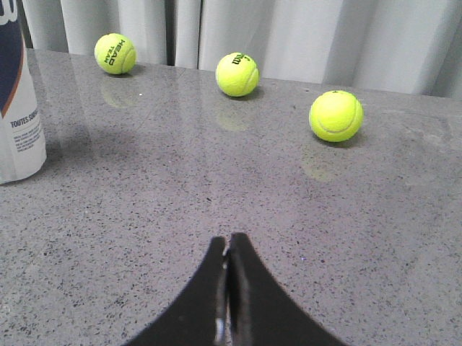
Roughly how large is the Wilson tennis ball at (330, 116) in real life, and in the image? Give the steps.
Physical span ≈ 6.5 cm
Opposite edges: (309, 116), (362, 116)
Span in pixels = 362 − 309 = 53 px
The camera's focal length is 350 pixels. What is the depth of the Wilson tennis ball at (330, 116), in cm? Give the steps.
Depth = focal length × physical span ÷ span in pixels = 350 × 6.5 ÷ 53 = 42.9 cm
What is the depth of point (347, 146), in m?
0.474
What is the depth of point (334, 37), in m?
0.612
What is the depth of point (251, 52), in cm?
66.7
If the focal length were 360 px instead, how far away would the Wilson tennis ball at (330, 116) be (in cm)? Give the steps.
Depth = focal length × physical span ÷ span in pixels = 360 × 6.5 ÷ 53 = 44.2 cm
